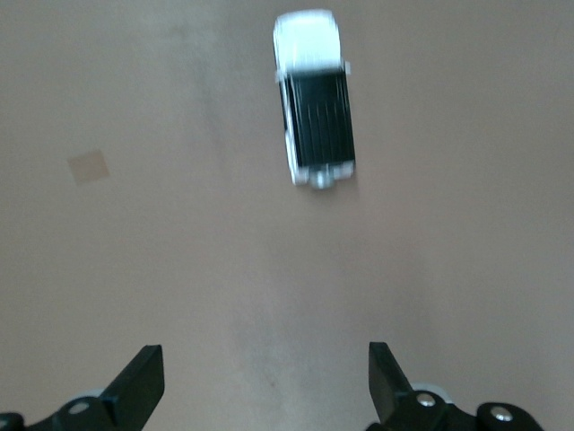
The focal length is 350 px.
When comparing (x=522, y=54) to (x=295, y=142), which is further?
(x=522, y=54)

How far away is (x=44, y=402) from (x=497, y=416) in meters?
0.369

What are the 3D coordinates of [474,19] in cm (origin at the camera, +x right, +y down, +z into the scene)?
(15.8, -17.1, 29.4)

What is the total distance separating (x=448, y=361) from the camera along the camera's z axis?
328 mm

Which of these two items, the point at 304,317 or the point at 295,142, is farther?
the point at 304,317

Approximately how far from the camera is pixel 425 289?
12.55 inches

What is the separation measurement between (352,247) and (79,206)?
0.238 meters

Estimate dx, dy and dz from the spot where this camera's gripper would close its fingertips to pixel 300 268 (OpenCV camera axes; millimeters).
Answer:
(19, -18, 146)

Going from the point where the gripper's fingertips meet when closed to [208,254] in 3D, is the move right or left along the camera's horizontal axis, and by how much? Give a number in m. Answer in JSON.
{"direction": "left", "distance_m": 0.061}

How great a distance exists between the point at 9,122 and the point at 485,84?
1.322ft

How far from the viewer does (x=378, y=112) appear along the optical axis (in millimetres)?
299

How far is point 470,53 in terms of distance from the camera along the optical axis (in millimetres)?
297

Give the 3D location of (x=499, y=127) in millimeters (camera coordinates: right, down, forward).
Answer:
(186, -81, 306)

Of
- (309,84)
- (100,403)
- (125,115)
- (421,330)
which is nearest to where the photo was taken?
(100,403)

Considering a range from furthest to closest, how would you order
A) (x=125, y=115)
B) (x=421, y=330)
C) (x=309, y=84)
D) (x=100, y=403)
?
(x=421, y=330), (x=125, y=115), (x=309, y=84), (x=100, y=403)

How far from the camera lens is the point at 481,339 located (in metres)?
0.327

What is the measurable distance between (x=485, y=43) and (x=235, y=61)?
0.706 ft

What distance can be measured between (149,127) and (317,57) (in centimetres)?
14.8

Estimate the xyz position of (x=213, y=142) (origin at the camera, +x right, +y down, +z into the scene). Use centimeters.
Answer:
(-6.4, -6.5, 29.4)

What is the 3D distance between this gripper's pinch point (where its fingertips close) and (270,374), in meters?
0.176

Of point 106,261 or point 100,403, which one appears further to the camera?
point 106,261

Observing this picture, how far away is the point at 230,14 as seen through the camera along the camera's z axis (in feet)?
0.928

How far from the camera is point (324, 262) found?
31.1 centimetres

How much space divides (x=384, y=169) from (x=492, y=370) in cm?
22.2

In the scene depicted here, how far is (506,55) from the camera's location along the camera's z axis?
0.981 feet

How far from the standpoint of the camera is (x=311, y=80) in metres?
0.253

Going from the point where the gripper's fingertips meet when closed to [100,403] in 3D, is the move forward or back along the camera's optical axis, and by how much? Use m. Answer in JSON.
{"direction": "back", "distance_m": 0.056}
